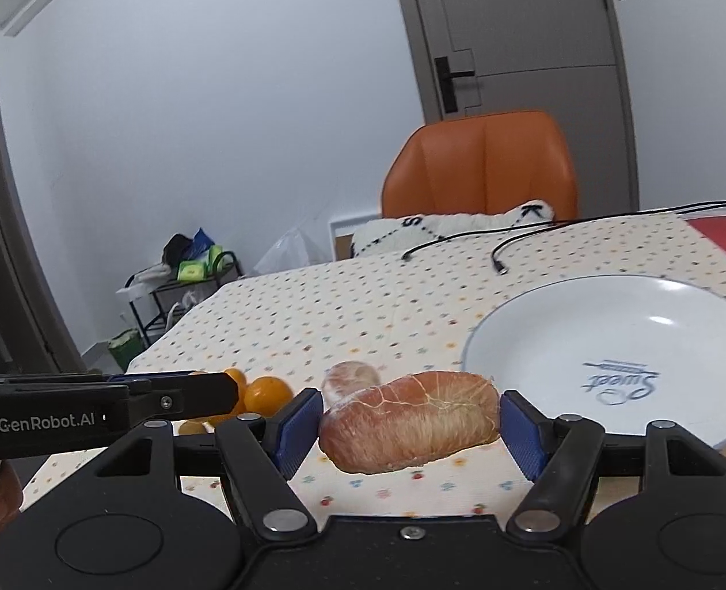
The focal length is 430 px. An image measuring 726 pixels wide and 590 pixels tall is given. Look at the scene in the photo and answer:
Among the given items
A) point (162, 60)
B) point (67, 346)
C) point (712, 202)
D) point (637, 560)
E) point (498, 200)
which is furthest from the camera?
point (67, 346)

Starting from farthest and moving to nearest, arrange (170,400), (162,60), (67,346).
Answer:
1. (67,346)
2. (162,60)
3. (170,400)

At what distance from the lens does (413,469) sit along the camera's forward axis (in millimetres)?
241

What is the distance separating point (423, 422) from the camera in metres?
0.13

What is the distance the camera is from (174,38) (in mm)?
1641

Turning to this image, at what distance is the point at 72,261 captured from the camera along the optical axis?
2.28 m

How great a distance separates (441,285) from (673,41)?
1265 mm

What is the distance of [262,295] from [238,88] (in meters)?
1.50

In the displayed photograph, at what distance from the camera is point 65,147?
1969 mm

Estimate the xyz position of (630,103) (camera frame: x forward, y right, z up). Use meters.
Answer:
(1.392, 1.073, 0.797)

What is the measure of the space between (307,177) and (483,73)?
859mm

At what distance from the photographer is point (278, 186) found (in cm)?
186.3

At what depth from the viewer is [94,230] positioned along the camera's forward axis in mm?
2154

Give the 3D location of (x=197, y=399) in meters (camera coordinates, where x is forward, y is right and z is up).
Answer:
(0.164, -0.069, -0.042)

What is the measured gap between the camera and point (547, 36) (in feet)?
4.50

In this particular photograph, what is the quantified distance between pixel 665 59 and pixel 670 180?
0.44m

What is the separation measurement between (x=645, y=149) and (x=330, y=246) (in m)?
1.40

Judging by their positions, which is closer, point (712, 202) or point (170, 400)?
point (170, 400)

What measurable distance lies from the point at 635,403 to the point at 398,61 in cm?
167.0

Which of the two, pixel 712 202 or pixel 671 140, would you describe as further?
pixel 671 140

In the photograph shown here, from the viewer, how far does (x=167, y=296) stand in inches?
82.35

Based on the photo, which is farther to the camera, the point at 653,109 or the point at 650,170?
the point at 650,170

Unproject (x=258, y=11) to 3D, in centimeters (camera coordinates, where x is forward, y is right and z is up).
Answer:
(154.3, -49.3, 122.3)
